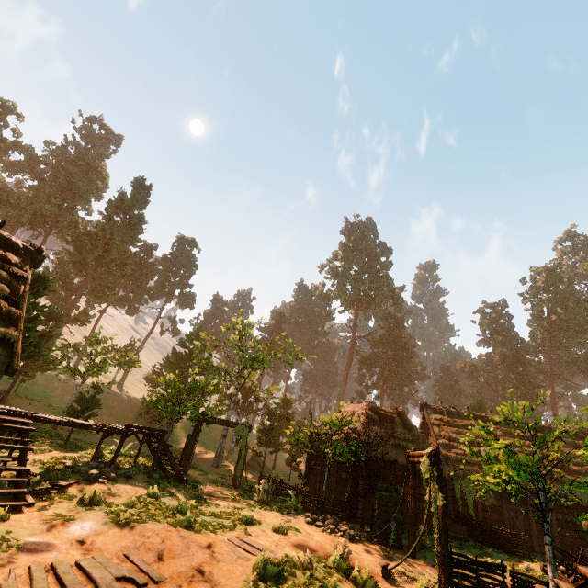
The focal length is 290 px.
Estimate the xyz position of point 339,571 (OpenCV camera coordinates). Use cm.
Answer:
(119, 727, 769)

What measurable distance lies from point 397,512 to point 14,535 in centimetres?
1294

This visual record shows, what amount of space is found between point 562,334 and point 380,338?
35954mm

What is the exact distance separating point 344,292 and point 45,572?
53027mm

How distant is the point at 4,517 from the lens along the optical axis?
286 inches

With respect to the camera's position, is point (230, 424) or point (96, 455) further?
point (230, 424)

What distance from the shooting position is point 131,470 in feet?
41.2

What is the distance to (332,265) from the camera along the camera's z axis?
62188 mm

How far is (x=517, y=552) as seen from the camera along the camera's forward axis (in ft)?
48.4

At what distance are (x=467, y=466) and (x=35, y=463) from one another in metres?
23.0

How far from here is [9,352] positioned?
25.8ft

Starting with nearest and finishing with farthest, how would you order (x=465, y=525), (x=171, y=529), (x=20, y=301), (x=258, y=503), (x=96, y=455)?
1. (x=171, y=529)
2. (x=20, y=301)
3. (x=96, y=455)
4. (x=258, y=503)
5. (x=465, y=525)

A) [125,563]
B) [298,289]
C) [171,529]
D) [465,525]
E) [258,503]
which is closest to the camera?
[125,563]

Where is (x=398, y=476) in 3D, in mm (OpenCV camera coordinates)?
(6068, 10613, 17109)

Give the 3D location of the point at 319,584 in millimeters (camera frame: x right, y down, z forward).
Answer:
(558, 6425, 6496)

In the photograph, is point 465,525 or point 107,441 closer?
point 465,525

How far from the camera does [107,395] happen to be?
35.9 m

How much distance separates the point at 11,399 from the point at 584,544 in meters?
43.9

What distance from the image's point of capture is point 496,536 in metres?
15.2

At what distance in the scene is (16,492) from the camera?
8141 millimetres

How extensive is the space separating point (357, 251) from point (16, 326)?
6405 cm

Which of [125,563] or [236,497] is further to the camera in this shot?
[236,497]

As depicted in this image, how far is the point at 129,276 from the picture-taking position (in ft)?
160
